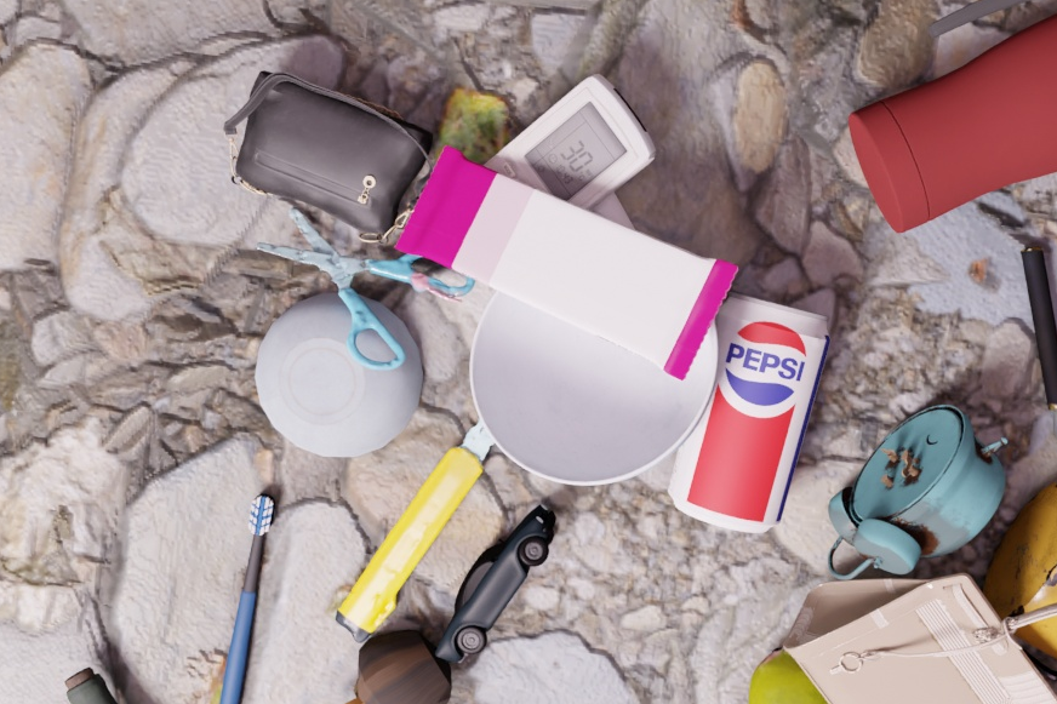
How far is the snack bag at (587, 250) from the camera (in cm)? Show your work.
Endpoints: (422, 189), (712, 323)
Physical size ≈ 18.1 cm
Size in the image = √((712 − 422)² + (323 − 189)²) = 319 px
Focal length ≈ 1110 px
Depth = focal length × physical size ÷ size in the image = 1110 × 18.1 ÷ 319 = 63.0 cm
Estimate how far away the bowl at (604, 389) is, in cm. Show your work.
Endpoints: (470, 376), (717, 376)
Physical size ≈ 14.5 cm
Size in the image = 717 − 470 = 247 px
Depth = focal length × physical size ÷ size in the image = 1110 × 14.5 ÷ 247 = 65.2 cm
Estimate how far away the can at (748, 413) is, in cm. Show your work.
Endpoints: (780, 305), (718, 527)
Physical size ≈ 13.7 cm
Size in the image = √((780 − 718)² + (527 − 305)²) = 230 px
Depth = focal length × physical size ÷ size in the image = 1110 × 13.7 ÷ 230 = 66.1 cm
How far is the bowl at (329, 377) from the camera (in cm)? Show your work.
Endpoints: (255, 375), (423, 375)
Physical size ≈ 10.5 cm
Size in the image = 423 − 255 = 168 px
Depth = focal length × physical size ÷ size in the image = 1110 × 10.5 ÷ 168 = 69.4 cm
